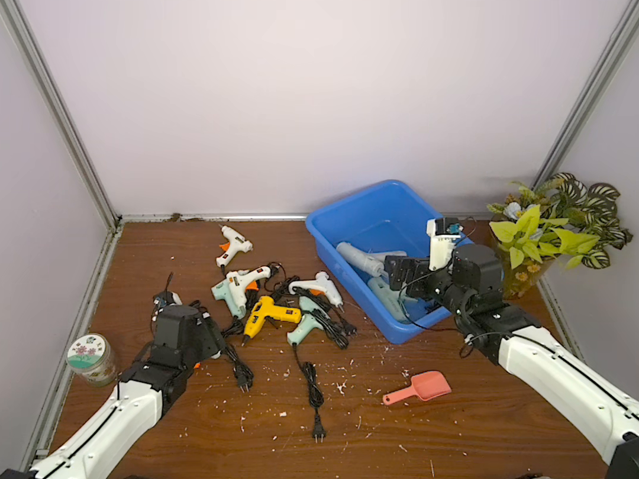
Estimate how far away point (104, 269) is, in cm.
117.1
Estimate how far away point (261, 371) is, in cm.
94.8
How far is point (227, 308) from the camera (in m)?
1.034
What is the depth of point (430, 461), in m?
0.822
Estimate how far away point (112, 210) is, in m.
1.255
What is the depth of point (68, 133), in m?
1.025
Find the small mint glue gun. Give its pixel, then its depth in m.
(309, 321), 0.997 m
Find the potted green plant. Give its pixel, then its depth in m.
(528, 227), 0.872 m
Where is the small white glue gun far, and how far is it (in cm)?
(236, 242), 117.2 cm
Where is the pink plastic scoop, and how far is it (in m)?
(432, 384), 0.912 m
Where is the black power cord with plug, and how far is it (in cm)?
(316, 397), 89.7 cm
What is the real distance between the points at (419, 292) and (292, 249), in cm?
47.3
